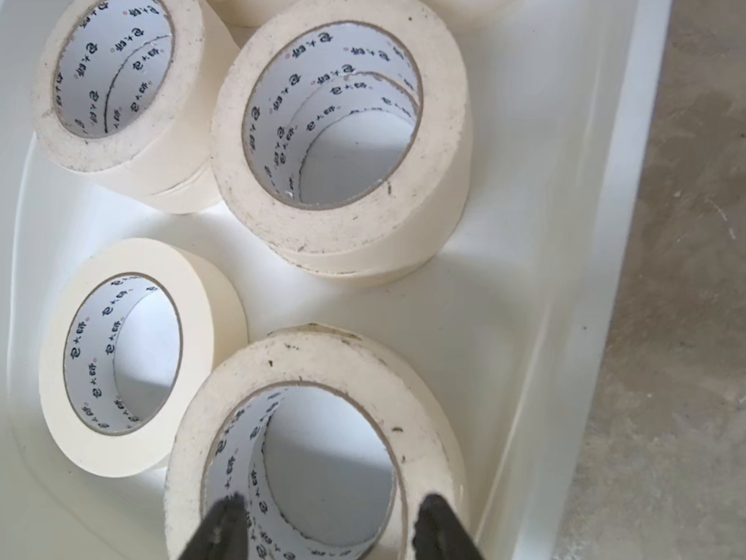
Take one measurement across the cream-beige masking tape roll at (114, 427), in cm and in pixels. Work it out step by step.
Real size ≈ 12.1 cm
Opposite edges: (61, 450), (196, 255)
Apparent size = √((196 − 61)² + (450 − 255)²) = 237 px
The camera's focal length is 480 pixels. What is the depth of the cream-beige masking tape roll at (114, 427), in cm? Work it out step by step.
Distance = focal length × real size ÷ apparent size = 480 × 12.1 ÷ 237 = 24.5 cm
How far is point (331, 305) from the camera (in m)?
0.263
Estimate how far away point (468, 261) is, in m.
0.243
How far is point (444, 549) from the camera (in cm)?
7.8
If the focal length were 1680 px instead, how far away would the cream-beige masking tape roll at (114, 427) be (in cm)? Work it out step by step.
Distance = focal length × real size ÷ apparent size = 1680 × 12.1 ÷ 237 = 85.8 cm
